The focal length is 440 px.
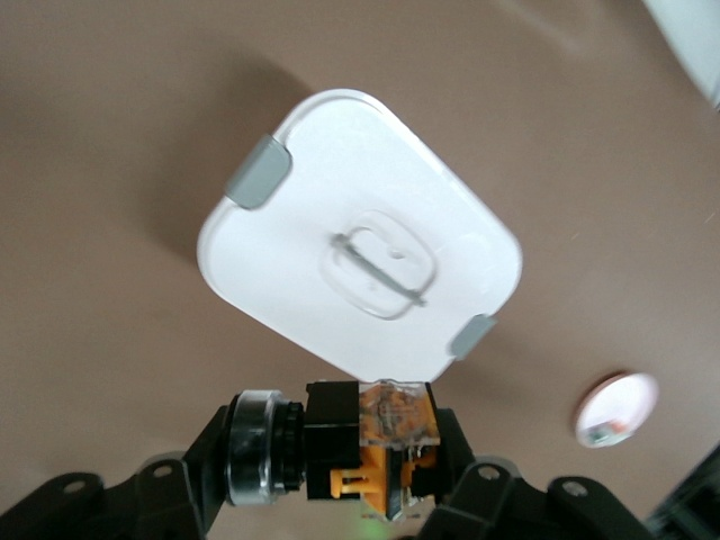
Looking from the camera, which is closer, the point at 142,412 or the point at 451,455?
the point at 451,455

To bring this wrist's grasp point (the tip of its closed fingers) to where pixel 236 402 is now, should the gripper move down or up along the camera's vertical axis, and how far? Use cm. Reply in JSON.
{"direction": "up", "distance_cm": 2.1}

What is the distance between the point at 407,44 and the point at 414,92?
0.181ft

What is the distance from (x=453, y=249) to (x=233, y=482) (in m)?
0.380

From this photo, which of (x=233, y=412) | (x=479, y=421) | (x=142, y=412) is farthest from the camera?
(x=479, y=421)

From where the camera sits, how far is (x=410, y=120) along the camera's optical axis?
55.6cm

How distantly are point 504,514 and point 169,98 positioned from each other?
509 millimetres

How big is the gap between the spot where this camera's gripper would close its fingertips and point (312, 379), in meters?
0.518

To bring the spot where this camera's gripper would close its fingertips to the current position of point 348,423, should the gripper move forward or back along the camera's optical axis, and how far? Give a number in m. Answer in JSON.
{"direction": "back", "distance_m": 0.037}

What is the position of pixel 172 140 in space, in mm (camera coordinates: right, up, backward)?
(-215, 152, -488)

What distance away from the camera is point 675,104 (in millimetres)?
661

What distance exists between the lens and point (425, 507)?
0.133 m

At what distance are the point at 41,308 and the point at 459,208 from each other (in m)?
0.503

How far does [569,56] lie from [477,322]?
1.255 ft

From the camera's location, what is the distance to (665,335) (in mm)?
874

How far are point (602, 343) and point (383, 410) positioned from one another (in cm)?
83.0

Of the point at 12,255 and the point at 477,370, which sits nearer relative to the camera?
the point at 12,255

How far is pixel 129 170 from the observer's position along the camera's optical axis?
488 mm

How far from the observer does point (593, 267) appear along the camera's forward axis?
0.745 m

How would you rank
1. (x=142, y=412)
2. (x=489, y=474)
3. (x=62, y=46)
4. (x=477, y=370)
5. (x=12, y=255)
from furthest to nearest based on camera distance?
(x=477, y=370)
(x=142, y=412)
(x=12, y=255)
(x=62, y=46)
(x=489, y=474)

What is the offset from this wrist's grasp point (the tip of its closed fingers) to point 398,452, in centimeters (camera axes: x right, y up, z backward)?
(2.0, 1.2, 4.1)

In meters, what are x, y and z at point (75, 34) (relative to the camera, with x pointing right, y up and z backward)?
(-0.284, 0.238, -0.427)

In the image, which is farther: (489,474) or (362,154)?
(362,154)

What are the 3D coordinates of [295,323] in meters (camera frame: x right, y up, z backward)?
(-0.071, -0.050, -0.452)

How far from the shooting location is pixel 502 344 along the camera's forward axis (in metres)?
0.754

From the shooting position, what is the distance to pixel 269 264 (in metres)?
0.418

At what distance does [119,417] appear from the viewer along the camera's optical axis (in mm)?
603
